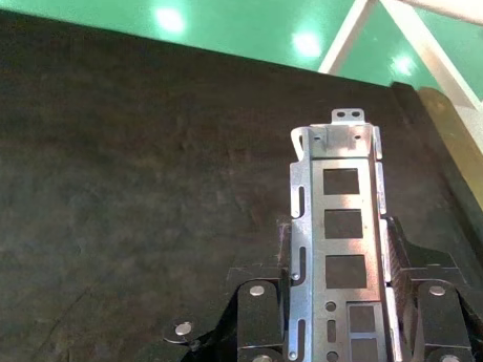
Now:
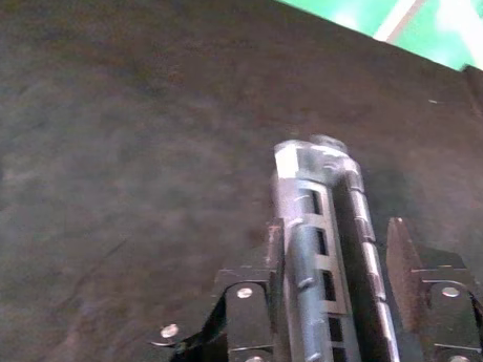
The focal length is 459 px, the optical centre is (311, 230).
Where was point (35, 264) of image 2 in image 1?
[15, 319]
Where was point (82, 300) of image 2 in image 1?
[56, 343]
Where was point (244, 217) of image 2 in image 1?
[188, 255]
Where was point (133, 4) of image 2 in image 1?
[77, 83]
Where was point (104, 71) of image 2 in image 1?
[57, 148]
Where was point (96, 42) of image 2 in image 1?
[47, 123]
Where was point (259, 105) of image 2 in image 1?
[196, 154]
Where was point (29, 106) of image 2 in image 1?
out of view
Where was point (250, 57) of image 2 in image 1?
[185, 111]
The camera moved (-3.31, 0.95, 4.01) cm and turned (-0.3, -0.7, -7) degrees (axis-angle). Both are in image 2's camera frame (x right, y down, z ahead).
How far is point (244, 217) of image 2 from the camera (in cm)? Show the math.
In image 1: (188, 255)
Lens distortion: small
Corrected for the turn = (188, 255) rotated by (0.3, 0.7, 7) degrees = (192, 238)
Parallax in x = 192 - 244 = -52 px
Pixels from centre = 192 - 311 = -119 px
Depth = (focal length × move right - pixels from centre × move ahead) / parallax = (459 × (-3.31) - (-119) × 4.01) / (-52) = (-1519.29 - (-477.19)) / (-52) = -1042.1 / (-52) = 20.0 cm
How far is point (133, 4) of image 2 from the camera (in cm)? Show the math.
In image 1: (77, 83)
Lens distortion: small
Corrected for the turn = (77, 83) rotated by (0.3, 0.7, 7) degrees = (103, 54)
Parallax in y = 54 - 4 = 50 px
Pixels from centre = 54 - 230 = -176 px
Depth = (focal length × move down - pixels from centre × move ahead) / parallax = (459 × 0.95 - (-176) × 4.01) / 50 = (436.05 - (-705.76)) / 50 = 1141.81 / 50 = 22.8 cm
